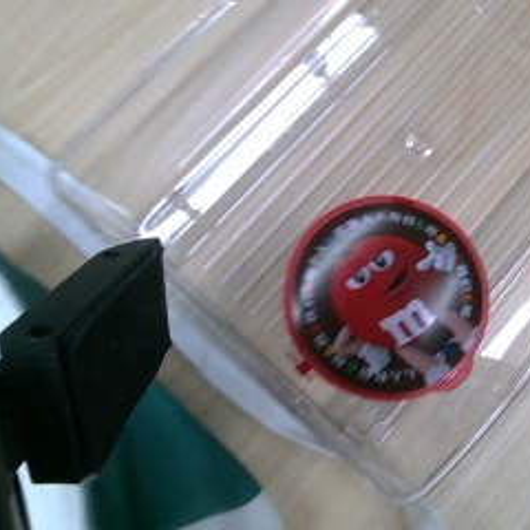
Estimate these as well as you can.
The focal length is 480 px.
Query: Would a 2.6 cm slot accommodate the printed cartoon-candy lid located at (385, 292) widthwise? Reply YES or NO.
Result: NO.
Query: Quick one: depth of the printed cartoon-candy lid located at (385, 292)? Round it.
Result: Approximately 0.15 m.
